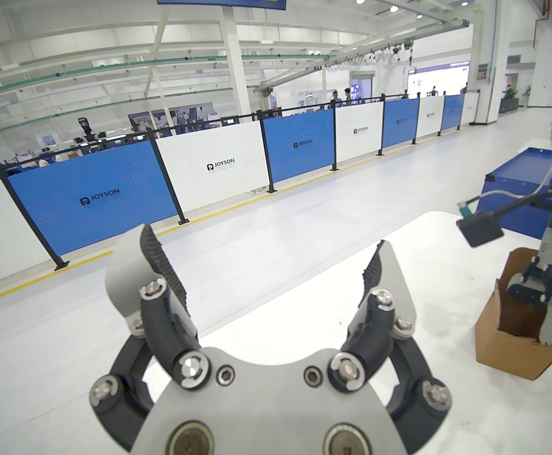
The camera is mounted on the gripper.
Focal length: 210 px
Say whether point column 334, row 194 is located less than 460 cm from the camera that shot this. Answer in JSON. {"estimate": true}
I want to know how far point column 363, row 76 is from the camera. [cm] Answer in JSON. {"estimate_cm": 568}
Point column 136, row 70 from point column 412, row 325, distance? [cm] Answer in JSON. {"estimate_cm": 760}
